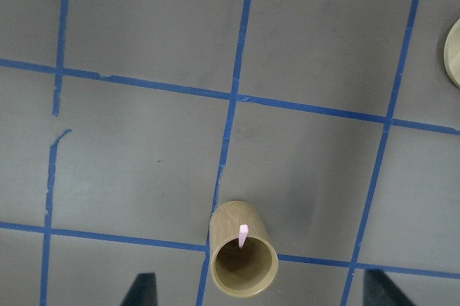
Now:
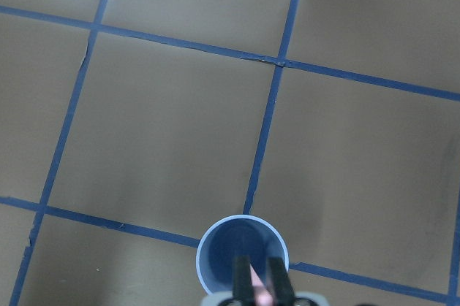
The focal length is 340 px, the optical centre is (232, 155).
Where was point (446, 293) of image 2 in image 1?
[230, 91]
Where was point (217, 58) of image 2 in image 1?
out of view
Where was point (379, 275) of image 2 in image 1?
[176, 81]
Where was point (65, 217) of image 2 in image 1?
out of view
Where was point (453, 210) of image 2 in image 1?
[237, 24]
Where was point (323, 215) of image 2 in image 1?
[128, 33]
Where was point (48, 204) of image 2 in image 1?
out of view
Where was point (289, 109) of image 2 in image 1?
out of view
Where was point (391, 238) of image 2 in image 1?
[186, 50]
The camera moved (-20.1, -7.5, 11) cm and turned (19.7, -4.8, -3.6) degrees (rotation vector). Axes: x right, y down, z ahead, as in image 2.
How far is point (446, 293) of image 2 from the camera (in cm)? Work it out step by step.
Match in image 1: (230, 91)
Lens distortion: small
Corrected for the turn = (230, 91) rotated by (-19.7, 4.8, 3.6) degrees = (259, 210)
Shift in x = 259 - 446 = -187 px
Pixels from centre = 259 - 232 = 27 px
Depth = (focal length * move right - pixels from centre * move ahead) / shift = (340 * (-20.1) - 27 * 11) / (-187) = (-6834 - 297) / (-187) = -7131 / (-187) = 38.1 cm
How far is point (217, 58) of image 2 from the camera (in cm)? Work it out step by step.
Match in image 1: out of view, so can't triangulate
Depth by eye ≈ 42.6 cm
